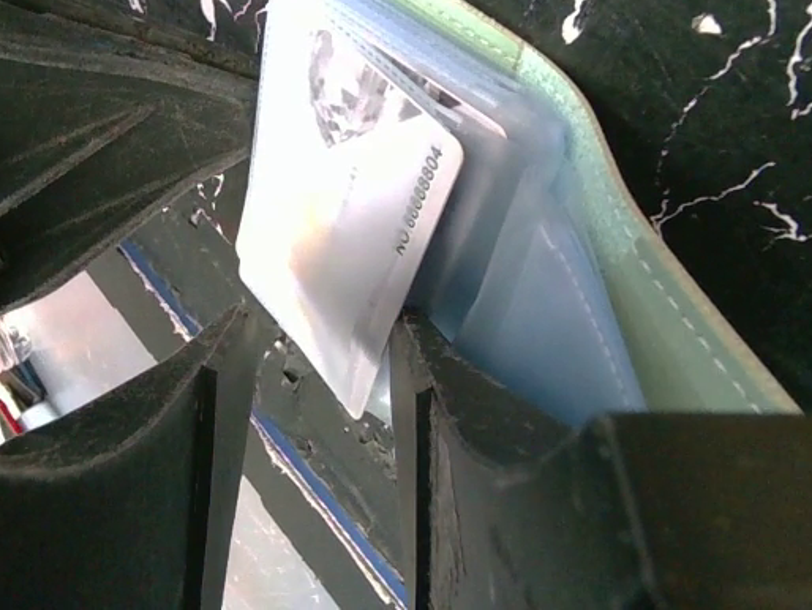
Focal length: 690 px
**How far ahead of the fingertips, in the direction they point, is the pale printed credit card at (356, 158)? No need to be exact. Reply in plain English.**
13 mm along the approach axis.

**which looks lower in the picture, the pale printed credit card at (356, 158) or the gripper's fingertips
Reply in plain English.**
The gripper's fingertips are lower in the picture.

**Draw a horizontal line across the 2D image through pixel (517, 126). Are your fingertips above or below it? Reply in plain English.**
The fingertips appear below pixel (517, 126) in the 2D image.

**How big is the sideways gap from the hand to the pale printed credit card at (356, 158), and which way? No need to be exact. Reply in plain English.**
Something like 8 mm right.

